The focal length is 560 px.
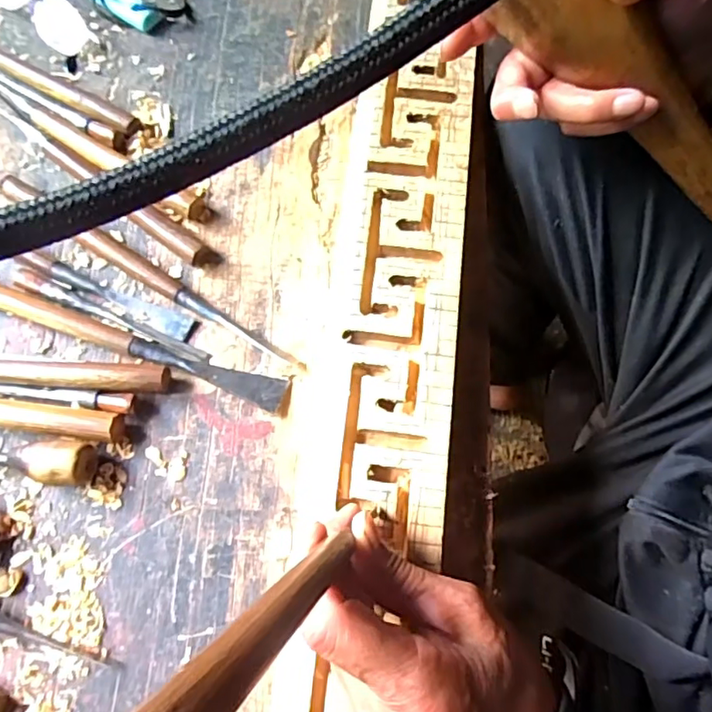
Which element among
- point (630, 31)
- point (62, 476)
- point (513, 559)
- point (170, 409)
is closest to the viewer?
point (630, 31)

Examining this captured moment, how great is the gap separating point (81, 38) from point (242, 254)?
0.24 meters

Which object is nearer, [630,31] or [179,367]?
[630,31]

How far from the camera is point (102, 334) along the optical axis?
0.37 metres

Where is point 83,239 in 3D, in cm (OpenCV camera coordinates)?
(-19.5, -8.3, 39.6)

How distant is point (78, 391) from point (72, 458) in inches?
1.94

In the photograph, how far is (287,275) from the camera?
0.40 meters

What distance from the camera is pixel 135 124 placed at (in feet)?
1.40

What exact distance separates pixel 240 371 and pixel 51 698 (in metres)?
0.22

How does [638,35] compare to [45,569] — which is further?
[45,569]

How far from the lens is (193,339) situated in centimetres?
38.2

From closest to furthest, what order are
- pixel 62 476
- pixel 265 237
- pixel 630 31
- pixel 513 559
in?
pixel 630 31, pixel 62 476, pixel 265 237, pixel 513 559

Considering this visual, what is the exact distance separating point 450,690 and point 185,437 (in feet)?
0.74

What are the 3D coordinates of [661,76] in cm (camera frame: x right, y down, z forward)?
(16.5, -15.2, 31.6)

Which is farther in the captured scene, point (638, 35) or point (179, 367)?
point (179, 367)

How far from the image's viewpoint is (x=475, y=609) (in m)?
0.24

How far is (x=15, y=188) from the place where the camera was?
15.80 inches

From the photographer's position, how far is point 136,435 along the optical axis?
364mm

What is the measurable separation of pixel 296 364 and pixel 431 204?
0.471 ft

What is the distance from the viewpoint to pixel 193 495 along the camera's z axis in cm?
35.2

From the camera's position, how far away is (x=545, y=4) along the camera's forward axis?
28.8cm

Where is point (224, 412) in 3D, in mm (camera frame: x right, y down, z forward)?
(-87, 37, 368)

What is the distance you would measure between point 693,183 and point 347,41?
28.4 centimetres
